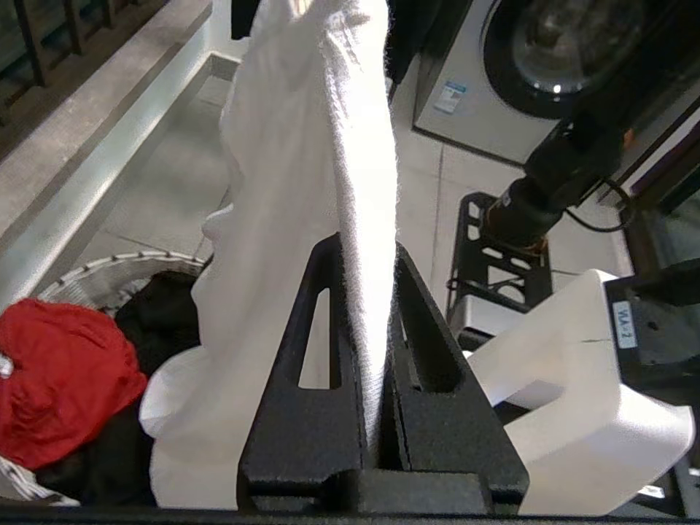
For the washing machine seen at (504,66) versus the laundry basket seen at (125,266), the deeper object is the washing machine.
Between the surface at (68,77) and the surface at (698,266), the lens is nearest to the surface at (698,266).
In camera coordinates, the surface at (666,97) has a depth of 492 millimeters.
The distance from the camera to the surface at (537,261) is 729 millimeters.
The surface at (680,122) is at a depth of 1451 millimeters.
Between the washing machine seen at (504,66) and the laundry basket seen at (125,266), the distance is 1201 millimeters.
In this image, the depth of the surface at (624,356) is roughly 346 millimeters.
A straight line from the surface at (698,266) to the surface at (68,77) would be 1062 millimeters long.
